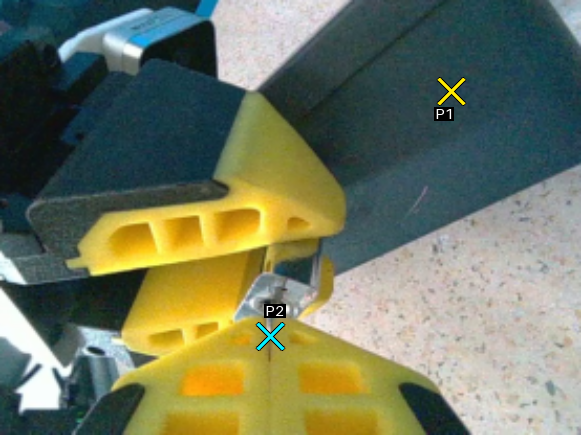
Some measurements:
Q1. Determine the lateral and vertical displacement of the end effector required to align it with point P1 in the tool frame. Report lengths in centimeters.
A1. right by 4.8 centimeters, up by 4.8 centimeters

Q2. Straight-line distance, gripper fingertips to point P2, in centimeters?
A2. roughly 1.4 centimeters

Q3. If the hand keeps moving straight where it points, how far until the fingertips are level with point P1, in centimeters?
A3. roughly 3.9 centimeters

